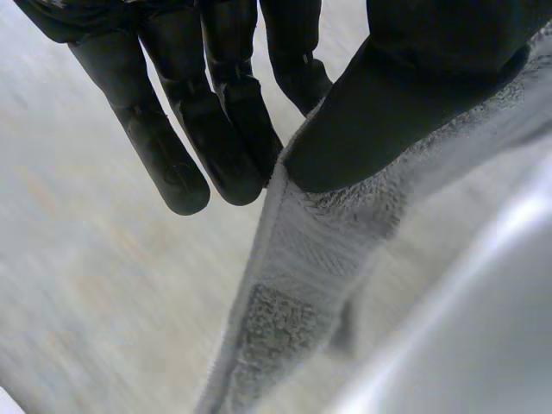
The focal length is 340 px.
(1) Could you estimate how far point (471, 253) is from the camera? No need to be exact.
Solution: Approximately 24 in.
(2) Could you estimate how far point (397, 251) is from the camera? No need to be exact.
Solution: Approximately 24 in.
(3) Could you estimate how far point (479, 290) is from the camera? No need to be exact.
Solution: Approximately 21 in.
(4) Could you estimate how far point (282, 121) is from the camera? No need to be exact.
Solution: Approximately 24 in.
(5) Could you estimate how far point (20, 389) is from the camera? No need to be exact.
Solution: Approximately 20 in.
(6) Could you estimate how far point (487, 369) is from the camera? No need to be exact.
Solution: Approximately 16 in.
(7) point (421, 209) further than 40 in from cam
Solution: No.
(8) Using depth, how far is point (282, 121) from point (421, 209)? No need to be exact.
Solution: Approximately 12 in.
